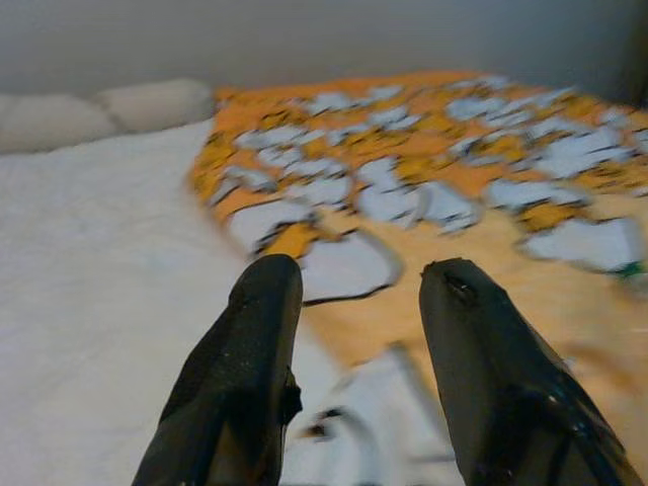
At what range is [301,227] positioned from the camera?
501 millimetres

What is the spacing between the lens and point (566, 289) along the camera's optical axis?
319 millimetres

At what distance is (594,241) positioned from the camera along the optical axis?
0.464 metres

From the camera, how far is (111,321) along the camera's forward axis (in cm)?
44.4

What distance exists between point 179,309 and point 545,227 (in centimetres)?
43.7

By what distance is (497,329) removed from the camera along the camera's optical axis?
6.9 cm

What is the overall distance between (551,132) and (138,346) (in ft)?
2.539

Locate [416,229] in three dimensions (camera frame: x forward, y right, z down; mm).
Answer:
(511, 108, -20)

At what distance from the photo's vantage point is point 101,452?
318 mm

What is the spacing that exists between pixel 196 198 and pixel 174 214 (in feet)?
0.143

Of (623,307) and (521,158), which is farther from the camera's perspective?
(521,158)

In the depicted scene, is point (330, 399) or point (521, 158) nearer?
point (330, 399)

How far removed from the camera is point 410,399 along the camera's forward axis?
29.1cm

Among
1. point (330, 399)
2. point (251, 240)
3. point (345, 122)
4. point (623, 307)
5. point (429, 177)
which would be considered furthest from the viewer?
point (345, 122)

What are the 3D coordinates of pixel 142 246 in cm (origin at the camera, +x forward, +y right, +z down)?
(57.4, -25.9, 0.1)

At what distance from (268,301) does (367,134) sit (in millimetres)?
830

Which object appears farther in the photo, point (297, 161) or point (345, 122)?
point (345, 122)

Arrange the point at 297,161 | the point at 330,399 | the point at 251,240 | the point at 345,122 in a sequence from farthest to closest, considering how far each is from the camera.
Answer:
the point at 345,122
the point at 297,161
the point at 251,240
the point at 330,399

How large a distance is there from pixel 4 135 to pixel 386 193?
3.004 ft

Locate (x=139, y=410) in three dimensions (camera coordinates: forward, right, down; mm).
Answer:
(347, -159, 138)

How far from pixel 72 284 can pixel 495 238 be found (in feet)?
1.698

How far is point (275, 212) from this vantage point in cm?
53.4

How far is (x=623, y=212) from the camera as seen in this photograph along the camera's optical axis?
1.671 feet
